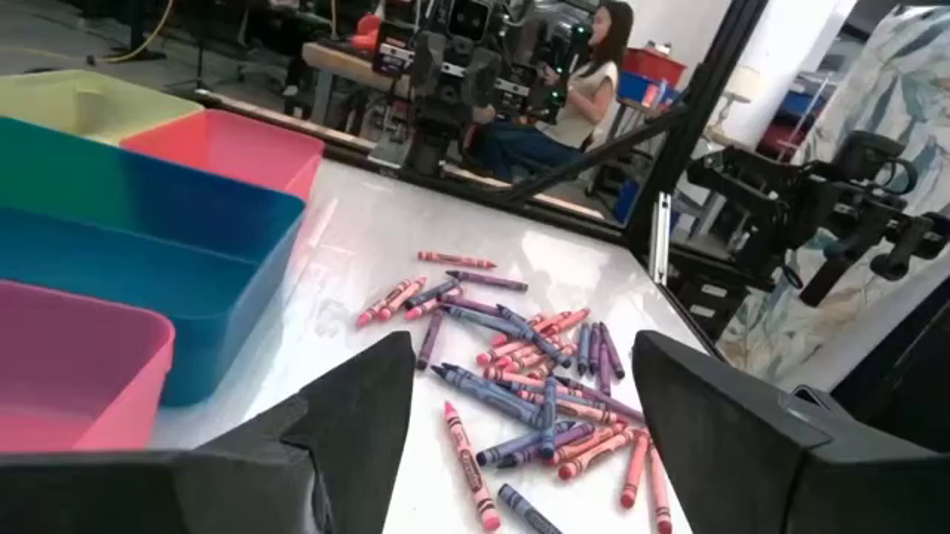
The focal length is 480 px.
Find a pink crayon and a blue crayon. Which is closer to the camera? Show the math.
Pink crayon: pixel (367, 316), depth ≈ 39.8 cm
Blue crayon: pixel (523, 410), depth ≈ 35.2 cm
Comparison: 35.2 < 39.8
Closer to the camera: blue crayon
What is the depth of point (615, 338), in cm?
52.1
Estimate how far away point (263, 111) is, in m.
0.767
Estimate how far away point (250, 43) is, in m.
3.966
